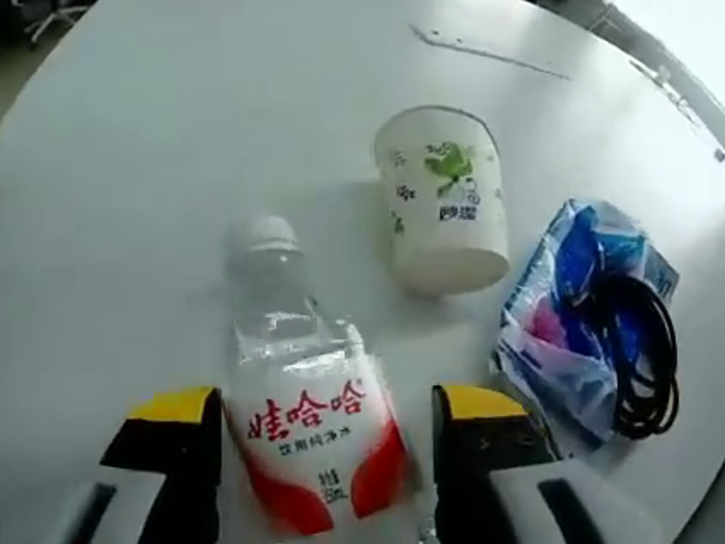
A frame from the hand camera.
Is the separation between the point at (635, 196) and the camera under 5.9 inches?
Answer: No
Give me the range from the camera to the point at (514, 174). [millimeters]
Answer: It's about 260 millimeters away.
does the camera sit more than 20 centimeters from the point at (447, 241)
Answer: No
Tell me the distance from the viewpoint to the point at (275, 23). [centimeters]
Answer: I'd estimate 31.5 centimeters.
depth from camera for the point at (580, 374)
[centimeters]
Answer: The camera is 14.1 centimeters from the point at (580, 374).
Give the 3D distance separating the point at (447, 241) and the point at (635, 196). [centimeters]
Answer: Close to 32.9 centimeters.
